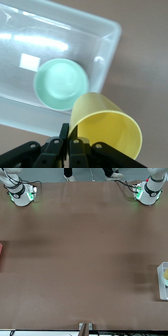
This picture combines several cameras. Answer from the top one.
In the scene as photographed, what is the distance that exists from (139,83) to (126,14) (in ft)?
0.553

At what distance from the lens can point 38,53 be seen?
1.047 ft

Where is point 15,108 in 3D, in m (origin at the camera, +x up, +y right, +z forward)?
(-0.056, -0.160, 0.308)

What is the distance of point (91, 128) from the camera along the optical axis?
8.47 inches

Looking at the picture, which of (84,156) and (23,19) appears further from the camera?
(23,19)

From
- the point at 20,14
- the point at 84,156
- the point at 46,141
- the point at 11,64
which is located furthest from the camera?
the point at 11,64

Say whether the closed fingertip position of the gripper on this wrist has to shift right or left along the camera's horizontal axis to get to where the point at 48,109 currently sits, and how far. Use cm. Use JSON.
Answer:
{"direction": "left", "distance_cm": 7.6}

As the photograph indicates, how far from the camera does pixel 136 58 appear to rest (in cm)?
33.8

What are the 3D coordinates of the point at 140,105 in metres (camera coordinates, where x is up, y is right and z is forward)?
(-0.056, 0.149, 0.365)

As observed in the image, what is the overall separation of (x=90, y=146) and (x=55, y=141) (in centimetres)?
3.1

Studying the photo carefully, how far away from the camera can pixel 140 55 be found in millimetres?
338

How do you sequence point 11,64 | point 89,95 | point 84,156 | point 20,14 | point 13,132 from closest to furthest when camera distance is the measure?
1. point 84,156
2. point 89,95
3. point 20,14
4. point 11,64
5. point 13,132

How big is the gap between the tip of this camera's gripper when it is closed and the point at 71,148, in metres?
0.059

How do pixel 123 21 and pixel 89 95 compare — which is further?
pixel 123 21

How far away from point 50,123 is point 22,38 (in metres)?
0.206

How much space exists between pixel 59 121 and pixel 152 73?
262mm

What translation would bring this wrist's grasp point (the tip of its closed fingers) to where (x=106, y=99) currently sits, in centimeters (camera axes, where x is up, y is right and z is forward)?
(4.2, 5.0, 3.0)

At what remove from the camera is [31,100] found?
13.41 inches

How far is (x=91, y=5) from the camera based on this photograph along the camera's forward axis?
307mm

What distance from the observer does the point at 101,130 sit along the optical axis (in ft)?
0.685

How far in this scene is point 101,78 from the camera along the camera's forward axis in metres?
0.254

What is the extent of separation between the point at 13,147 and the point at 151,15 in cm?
48.8

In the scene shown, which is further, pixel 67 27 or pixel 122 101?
pixel 122 101

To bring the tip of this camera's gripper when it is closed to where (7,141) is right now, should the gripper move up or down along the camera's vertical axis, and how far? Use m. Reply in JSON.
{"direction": "down", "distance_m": 0.093}

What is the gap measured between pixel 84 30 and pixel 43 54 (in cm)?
11.0

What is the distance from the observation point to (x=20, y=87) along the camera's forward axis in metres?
0.332

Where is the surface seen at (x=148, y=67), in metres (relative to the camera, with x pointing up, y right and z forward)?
(0.042, 0.162, 0.345)
